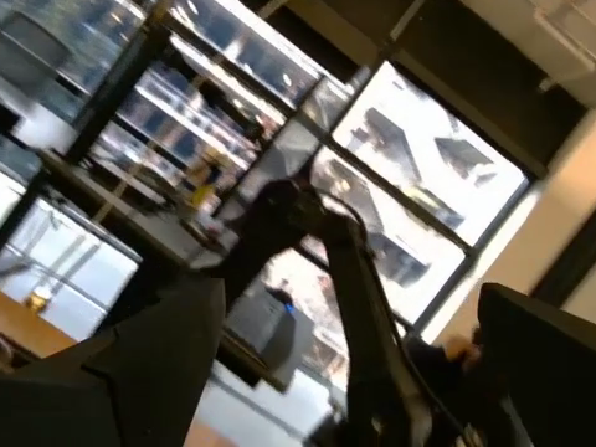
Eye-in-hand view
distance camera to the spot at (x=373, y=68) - 318 centimetres
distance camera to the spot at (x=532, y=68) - 315 centimetres
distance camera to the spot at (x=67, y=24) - 303 centimetres
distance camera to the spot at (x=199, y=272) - 89 centimetres
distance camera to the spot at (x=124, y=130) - 313 centimetres
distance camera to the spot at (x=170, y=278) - 88 centimetres
